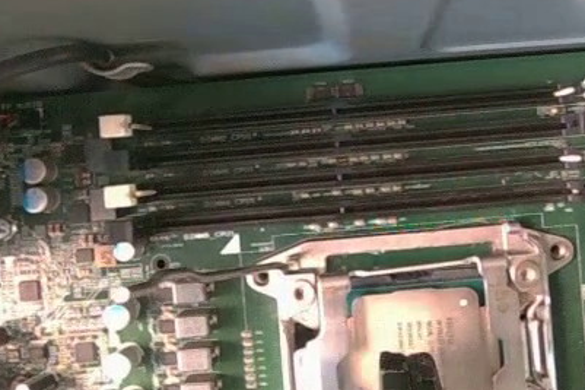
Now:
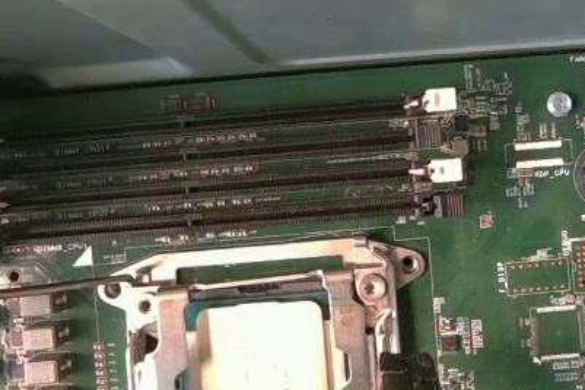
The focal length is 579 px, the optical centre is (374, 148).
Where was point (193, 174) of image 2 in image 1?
[341, 161]
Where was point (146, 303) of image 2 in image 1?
[299, 290]
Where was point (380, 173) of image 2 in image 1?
[530, 160]
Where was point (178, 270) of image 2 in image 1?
[327, 258]
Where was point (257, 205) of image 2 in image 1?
[408, 192]
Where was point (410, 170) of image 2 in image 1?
[562, 157]
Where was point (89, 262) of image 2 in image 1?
[237, 250]
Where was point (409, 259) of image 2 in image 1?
[556, 246]
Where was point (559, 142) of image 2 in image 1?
out of view
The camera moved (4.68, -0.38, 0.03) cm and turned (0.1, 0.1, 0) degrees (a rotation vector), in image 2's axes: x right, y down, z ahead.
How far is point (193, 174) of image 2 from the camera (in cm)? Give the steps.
In image 1: (341, 161)
Lens distortion: small
Corrected for the turn = (341, 161) rotated by (-0.1, -0.1, 0) degrees = (340, 162)
Shift in x = 340 - 193 = 147 px
Pixels from centre = 340 - 374 = -34 px
Depth = (focal length * move right - pixels from centre * move ahead) / shift = (579 * 4.68 - (-34) * 0.03) / 147 = (2709.72 - (-1.02)) / 147 = 2710.74 / 147 = 18.4 cm
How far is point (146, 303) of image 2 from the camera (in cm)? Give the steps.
In image 1: (299, 290)
Lens distortion: small
Corrected for the turn = (299, 290) rotated by (-0.1, -0.1, 0) degrees = (298, 291)
Shift in x = 298 - 146 = 152 px
Pixels from centre = 298 - 374 = -76 px
Depth = (focal length * move right - pixels from centre * move ahead) / shift = (579 * 4.68 - (-76) * 0.03) / 152 = (2709.72 - (-2.28)) / 152 = 2712 / 152 = 17.8 cm
